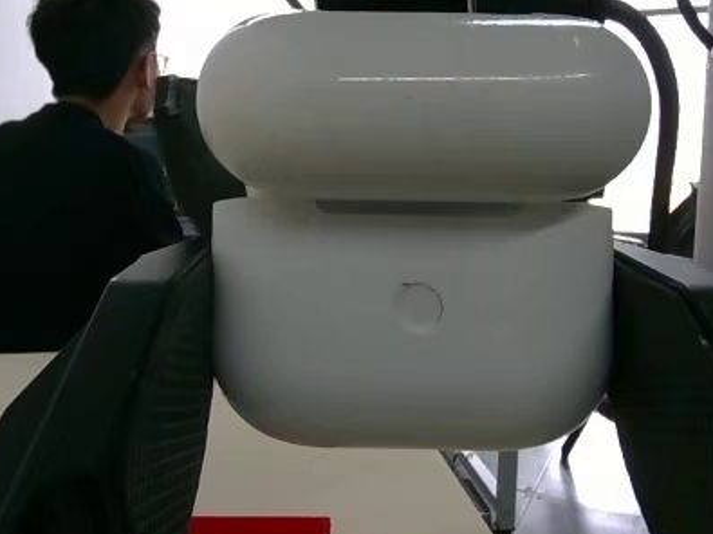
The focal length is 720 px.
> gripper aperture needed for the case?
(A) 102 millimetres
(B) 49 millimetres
(B)
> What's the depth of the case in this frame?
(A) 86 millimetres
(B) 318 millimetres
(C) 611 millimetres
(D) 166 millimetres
(A)
